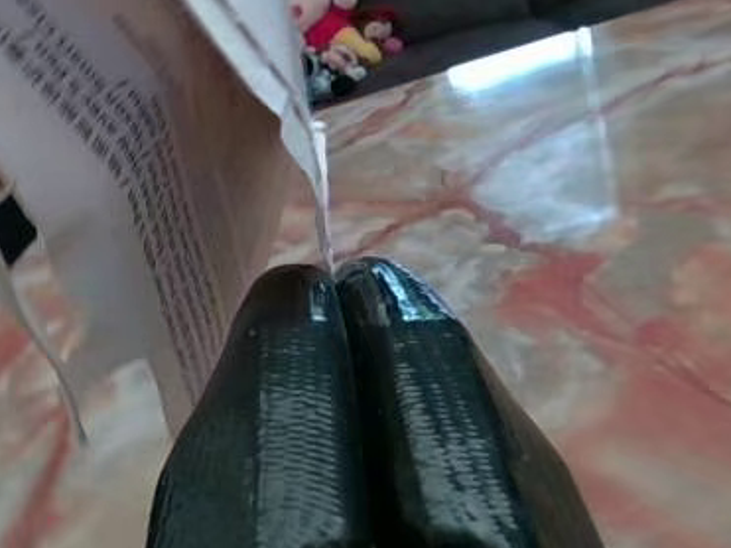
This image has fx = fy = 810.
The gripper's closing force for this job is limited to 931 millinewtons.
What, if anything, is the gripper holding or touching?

The gripper is pinching the edge of a printed sheet of paper.

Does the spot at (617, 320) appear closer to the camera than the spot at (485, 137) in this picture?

Yes.

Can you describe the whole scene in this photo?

Two black gripper fingers are closed together in front of a glossy, marble-patterned surface in reddish, cream and grey tones. A printed sheet of paper hangs on the left side. Some colorful plush toys and dark furniture can be seen at the top.

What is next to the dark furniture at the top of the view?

Colorful plush toys

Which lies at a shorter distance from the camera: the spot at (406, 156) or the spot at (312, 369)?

The spot at (312, 369).

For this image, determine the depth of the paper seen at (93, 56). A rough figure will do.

4 in.

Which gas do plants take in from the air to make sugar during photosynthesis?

Plants take in carbon dioxide during photosynthesis.

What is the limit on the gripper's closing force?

The closing force is limited to 931 millinewtons.

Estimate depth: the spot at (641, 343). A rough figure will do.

12 in.

